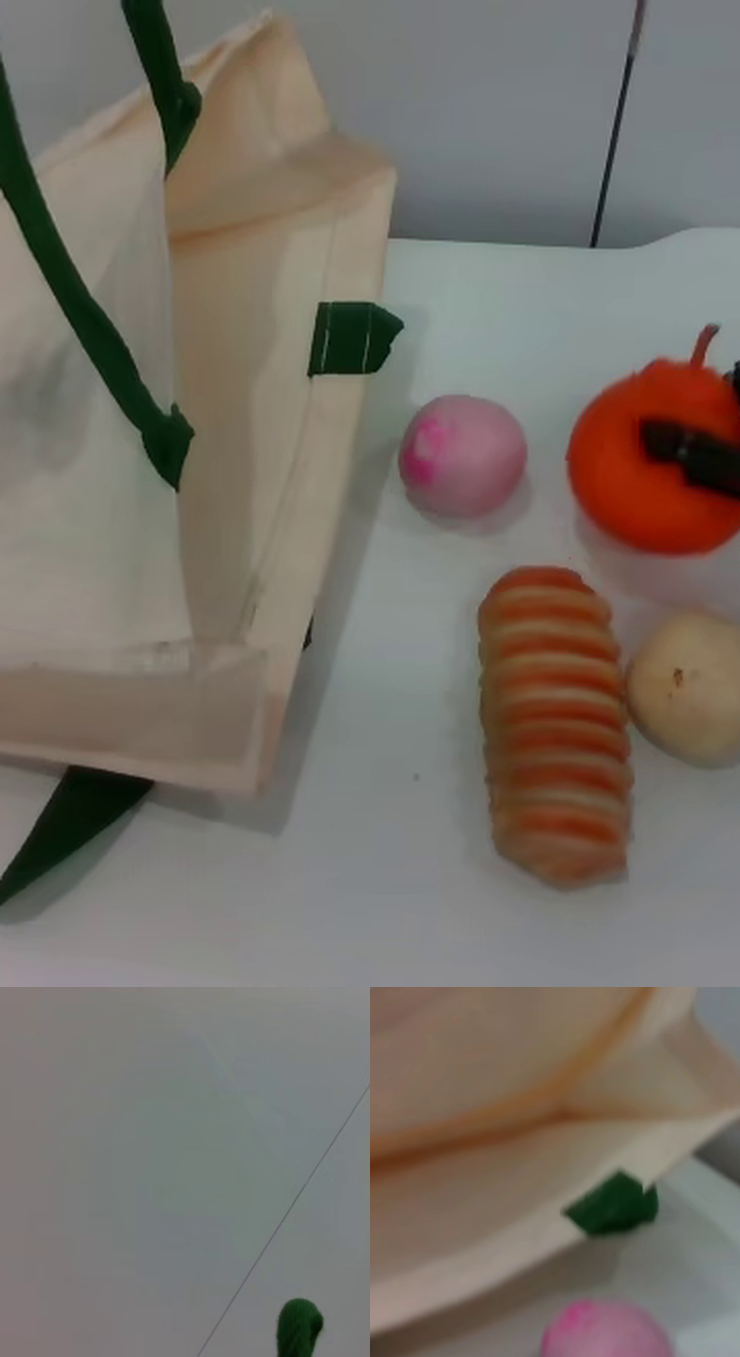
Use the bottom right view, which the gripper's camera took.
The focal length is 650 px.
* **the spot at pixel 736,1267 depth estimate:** 0.395 metres
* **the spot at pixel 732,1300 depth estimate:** 0.372 metres
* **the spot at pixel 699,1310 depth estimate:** 0.366 metres
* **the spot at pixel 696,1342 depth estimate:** 0.346 metres
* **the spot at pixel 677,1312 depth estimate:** 0.365 metres
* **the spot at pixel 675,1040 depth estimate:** 0.370 metres
